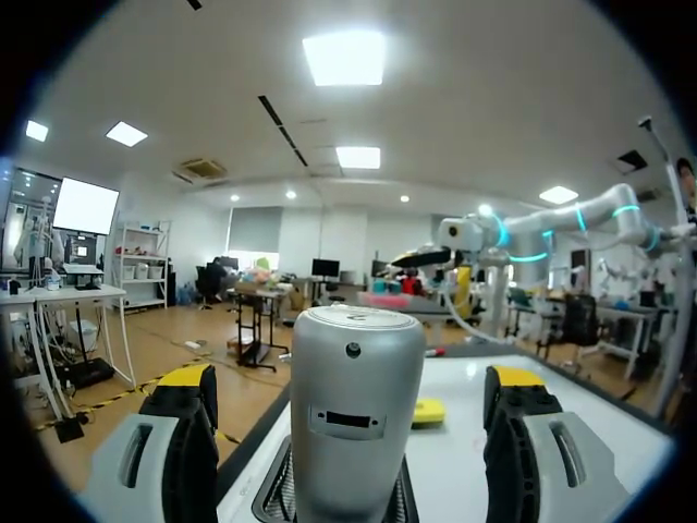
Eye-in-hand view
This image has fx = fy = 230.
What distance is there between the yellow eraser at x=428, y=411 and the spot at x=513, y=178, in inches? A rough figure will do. My estimate is 156 in.
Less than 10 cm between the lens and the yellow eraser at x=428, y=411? no
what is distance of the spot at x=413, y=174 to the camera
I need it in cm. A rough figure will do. Estimated at 350 cm.
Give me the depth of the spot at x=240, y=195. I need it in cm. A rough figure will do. Depth: 437 cm.
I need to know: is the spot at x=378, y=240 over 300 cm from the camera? yes
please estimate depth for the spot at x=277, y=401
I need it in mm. Roughly 317 mm from the viewpoint.
